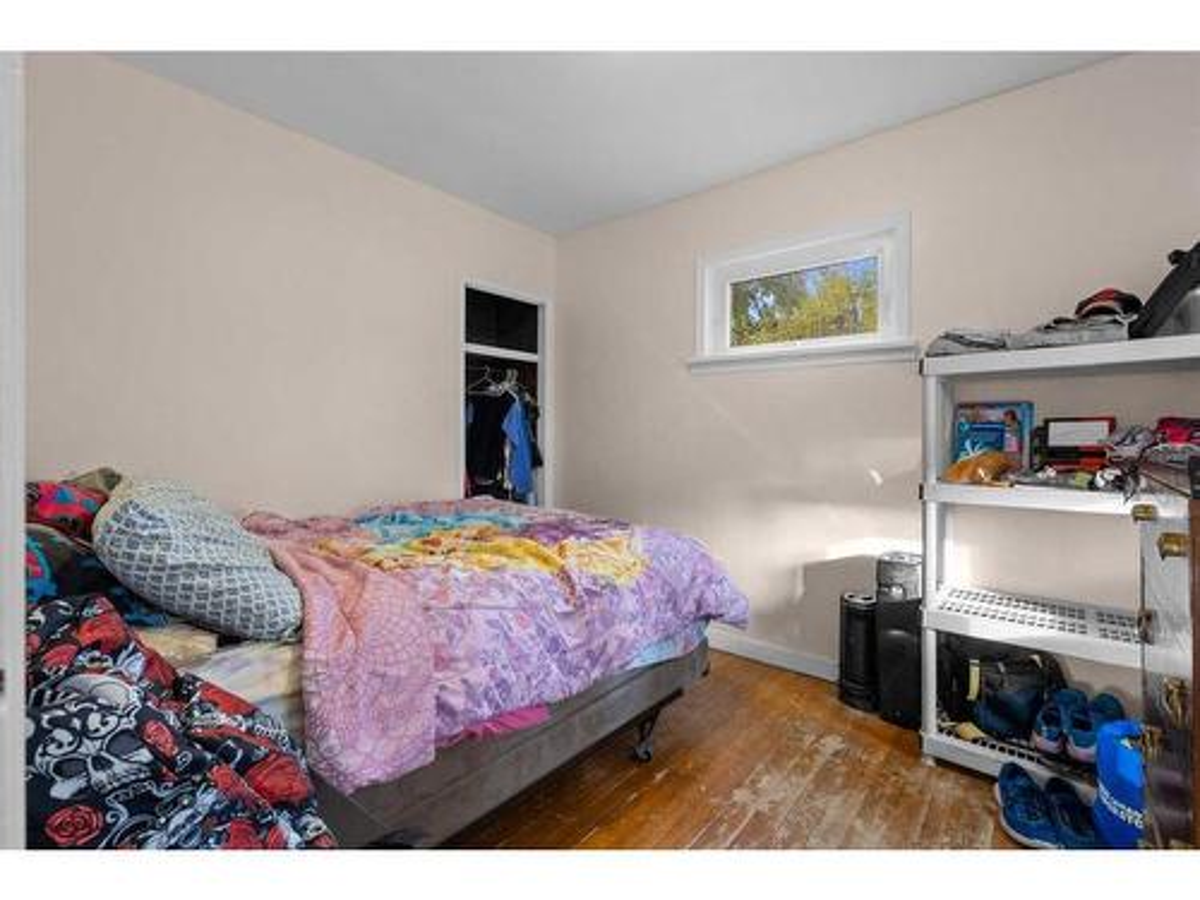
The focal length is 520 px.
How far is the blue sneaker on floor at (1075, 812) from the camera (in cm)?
143.4
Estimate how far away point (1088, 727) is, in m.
1.64
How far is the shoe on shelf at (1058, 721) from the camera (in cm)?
166.0
